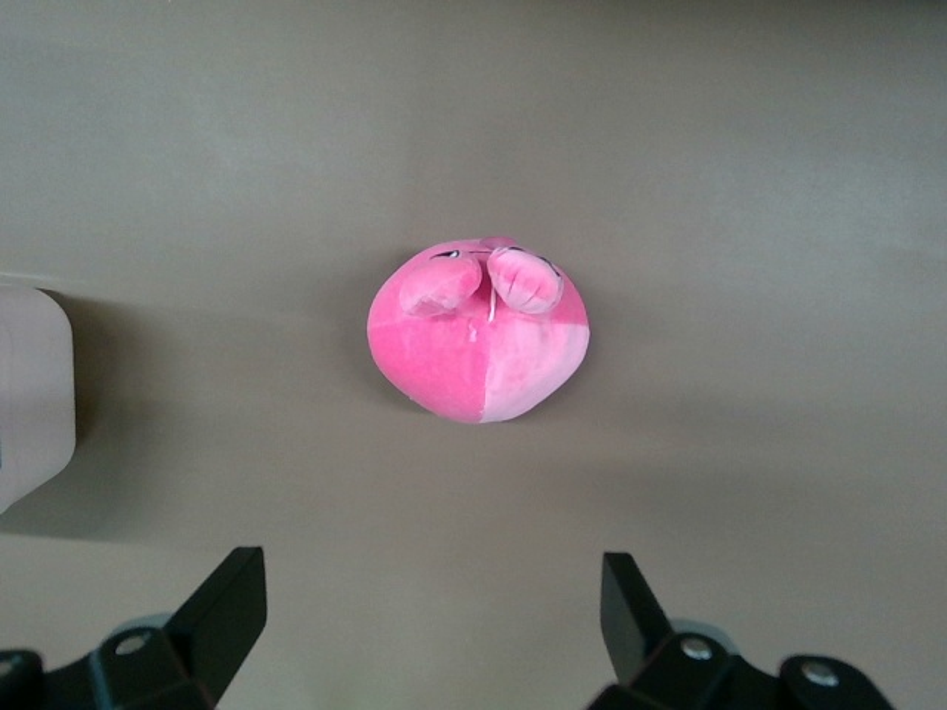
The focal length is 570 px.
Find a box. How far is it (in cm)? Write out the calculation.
Position in the image: (31, 392)
Opposite edges: (37, 290), (37, 485)
Apparent span = 485 - 290 = 195 px
Physical span ≈ 17.8 cm
Depth = focal length * physical span / apparent span = 570 * 17.8 / 195 = 52.0 cm
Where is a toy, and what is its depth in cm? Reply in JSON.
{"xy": [480, 330], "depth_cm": 42.1}
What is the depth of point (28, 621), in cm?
61.9
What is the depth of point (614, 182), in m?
0.535
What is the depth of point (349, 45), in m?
0.512
